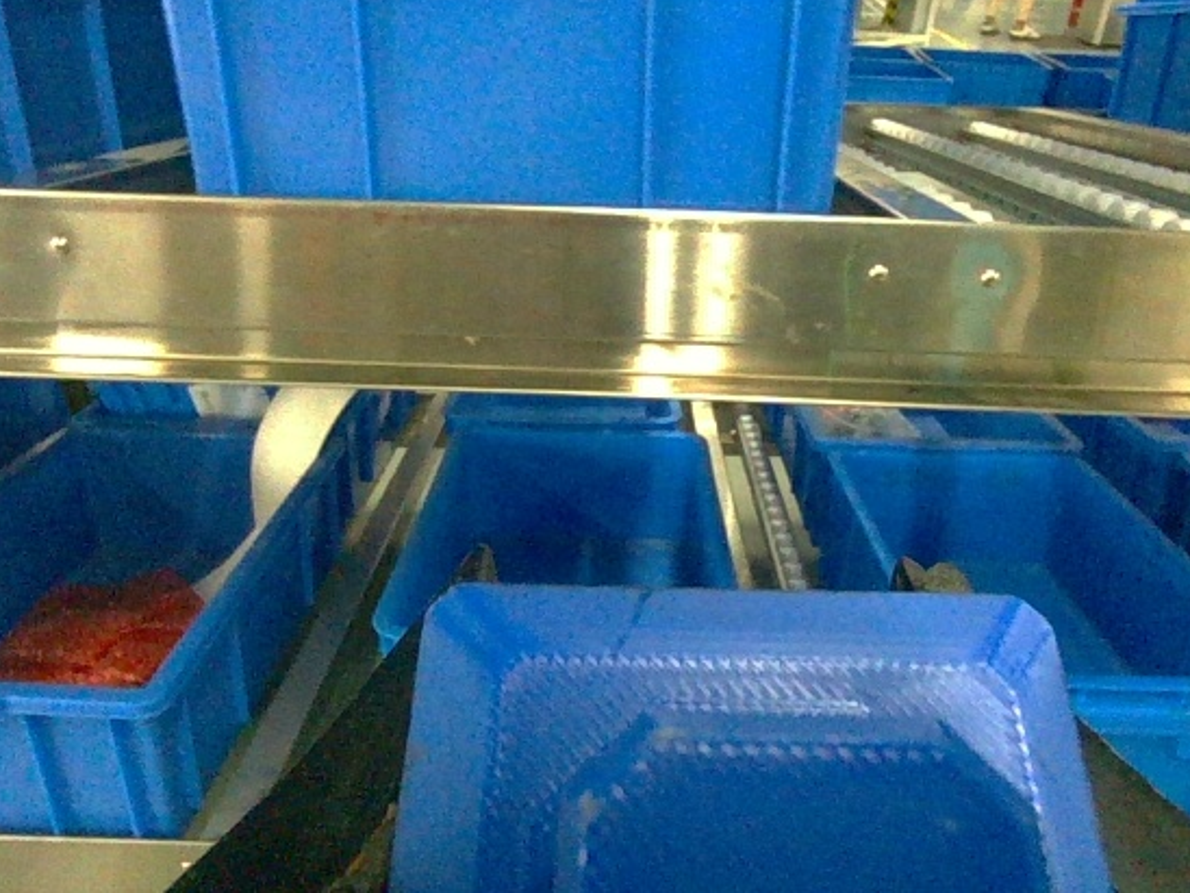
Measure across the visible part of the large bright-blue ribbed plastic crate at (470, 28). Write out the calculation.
Actual size ≈ 30.5 cm
Edges: (170, 19), (847, 40)
Apparent size = √((847 − 170)² + (40 − 19)²) = 677 px
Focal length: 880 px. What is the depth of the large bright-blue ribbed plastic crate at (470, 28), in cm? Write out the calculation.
Depth = focal length × actual size / apparent size = 880 × 30.5 / 677 = 39.6 cm
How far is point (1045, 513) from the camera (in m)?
1.137
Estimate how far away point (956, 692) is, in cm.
6.2
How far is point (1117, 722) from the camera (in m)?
0.714
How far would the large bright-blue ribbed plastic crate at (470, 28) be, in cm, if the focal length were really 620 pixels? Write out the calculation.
Depth = focal length × actual size / apparent size = 620 × 30.5 / 677 = 27.9 cm
